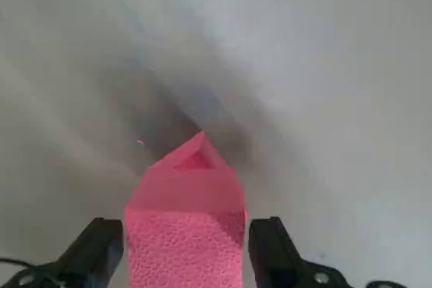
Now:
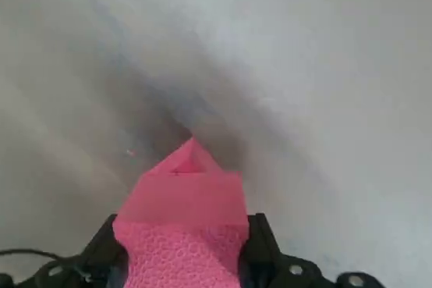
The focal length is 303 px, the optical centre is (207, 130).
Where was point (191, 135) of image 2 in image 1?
[200, 130]
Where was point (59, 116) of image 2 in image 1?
[70, 107]
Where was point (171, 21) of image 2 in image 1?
[186, 21]
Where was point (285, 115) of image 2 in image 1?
[290, 117]
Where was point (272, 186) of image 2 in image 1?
[273, 185]
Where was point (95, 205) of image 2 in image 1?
[100, 196]
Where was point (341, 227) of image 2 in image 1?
[336, 227]
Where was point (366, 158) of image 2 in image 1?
[364, 161]
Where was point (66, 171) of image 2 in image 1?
[73, 161]
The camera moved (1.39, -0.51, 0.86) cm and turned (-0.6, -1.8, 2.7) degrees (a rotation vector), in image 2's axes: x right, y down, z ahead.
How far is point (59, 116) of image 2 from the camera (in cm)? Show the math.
Match in image 1: (70, 107)
Lens distortion: small
With the camera's turn undone = (70, 107) rotated by (0.6, 1.8, -2.7) degrees = (80, 110)
Shift in x = 80 - 59 = 21 px
Pixels from centre = 80 - 207 = -127 px
Depth = (focal length · move right - pixels from centre · move ahead) / shift = (303 · 1.39 - (-127) · 0.86) / 21 = (421.17 - (-109.22)) / 21 = 530.39 / 21 = 25.3 cm
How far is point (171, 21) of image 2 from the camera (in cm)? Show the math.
Match in image 1: (186, 21)
Lens distortion: small
With the camera's turn undone = (186, 21) rotated by (0.6, 1.8, -2.7) degrees = (190, 19)
Shift in x = 190 - 171 = 19 px
Pixels from centre = 190 - 207 = -17 px
Depth = (focal length · move right - pixels from centre · move ahead) / shift = (303 · 1.39 - (-17) · 0.86) / 19 = (421.17 - (-14.62)) / 19 = 435.79 / 19 = 22.9 cm
